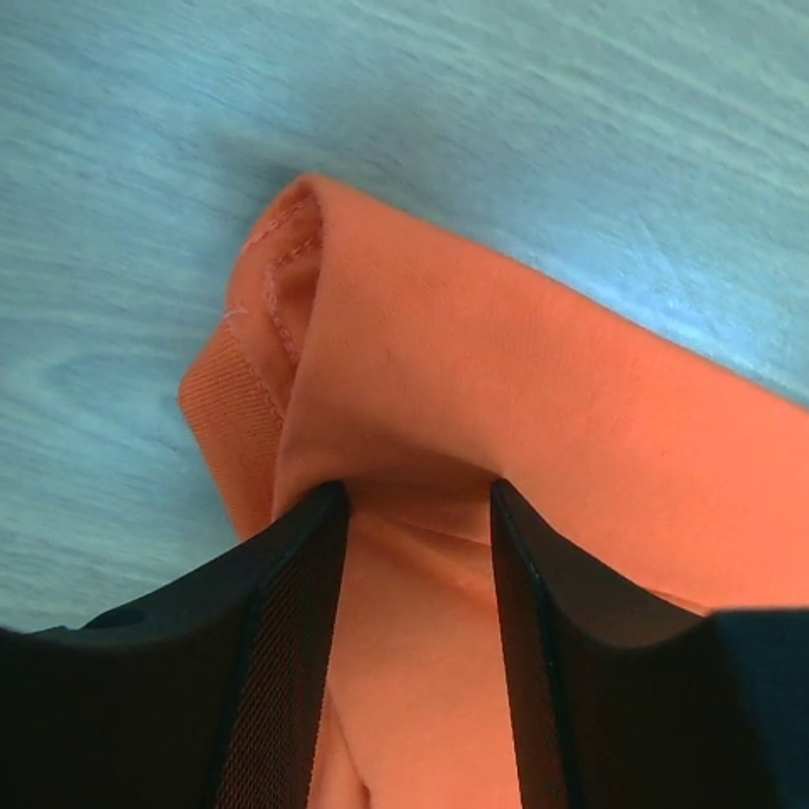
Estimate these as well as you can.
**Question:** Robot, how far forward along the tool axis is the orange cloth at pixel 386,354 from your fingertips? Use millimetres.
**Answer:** 15 millimetres.

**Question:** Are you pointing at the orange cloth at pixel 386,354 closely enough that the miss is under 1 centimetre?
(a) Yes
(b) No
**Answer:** b

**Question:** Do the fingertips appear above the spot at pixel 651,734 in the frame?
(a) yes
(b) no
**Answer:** a

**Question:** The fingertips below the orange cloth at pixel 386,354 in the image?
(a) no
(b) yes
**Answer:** b

